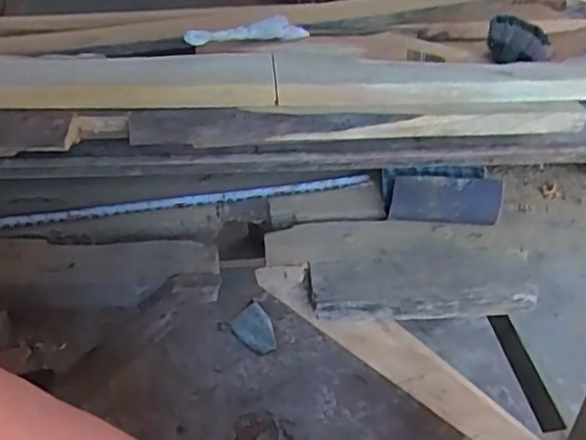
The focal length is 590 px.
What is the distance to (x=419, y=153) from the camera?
55.5 cm

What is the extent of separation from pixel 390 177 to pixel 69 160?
29.9 cm

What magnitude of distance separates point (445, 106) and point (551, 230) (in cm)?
16.5

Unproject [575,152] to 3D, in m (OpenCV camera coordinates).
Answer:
(0.273, -0.065, 0.572)

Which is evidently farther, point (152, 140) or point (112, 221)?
point (112, 221)

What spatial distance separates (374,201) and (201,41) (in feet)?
0.740

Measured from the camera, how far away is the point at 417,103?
0.521 m

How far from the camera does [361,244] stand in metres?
0.541

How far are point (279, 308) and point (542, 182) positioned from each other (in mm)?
813

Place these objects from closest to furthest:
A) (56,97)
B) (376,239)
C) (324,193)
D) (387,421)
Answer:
(56,97)
(376,239)
(324,193)
(387,421)

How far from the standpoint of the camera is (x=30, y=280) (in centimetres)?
50.6

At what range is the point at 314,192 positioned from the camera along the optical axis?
2.005ft

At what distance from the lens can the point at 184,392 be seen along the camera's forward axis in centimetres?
118.2

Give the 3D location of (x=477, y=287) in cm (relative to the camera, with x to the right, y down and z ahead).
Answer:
(15.6, 5.7, 50.2)

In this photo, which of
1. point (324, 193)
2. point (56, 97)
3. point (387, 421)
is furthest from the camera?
point (387, 421)

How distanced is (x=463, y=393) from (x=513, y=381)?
2.076 ft

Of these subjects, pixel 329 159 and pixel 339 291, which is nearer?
pixel 339 291

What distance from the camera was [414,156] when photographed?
55.8cm

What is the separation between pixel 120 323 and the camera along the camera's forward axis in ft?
1.645

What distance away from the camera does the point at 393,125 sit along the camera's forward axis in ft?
1.627

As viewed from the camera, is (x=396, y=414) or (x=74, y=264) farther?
(x=396, y=414)

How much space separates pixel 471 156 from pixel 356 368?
2.421 feet

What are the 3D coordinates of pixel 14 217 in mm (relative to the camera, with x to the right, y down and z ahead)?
(-264, -2, 562)
